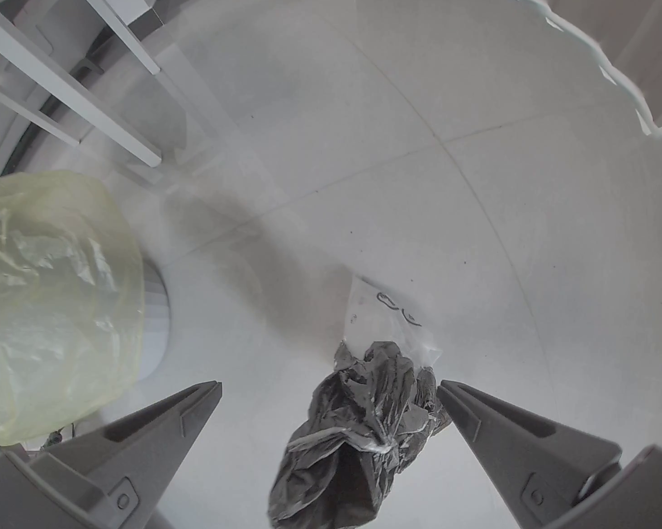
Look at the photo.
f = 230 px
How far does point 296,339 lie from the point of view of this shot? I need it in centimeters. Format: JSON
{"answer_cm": 25.0}
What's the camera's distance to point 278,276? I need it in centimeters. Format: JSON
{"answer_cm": 26.7}
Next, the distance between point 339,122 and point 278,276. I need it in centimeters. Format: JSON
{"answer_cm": 22.7}
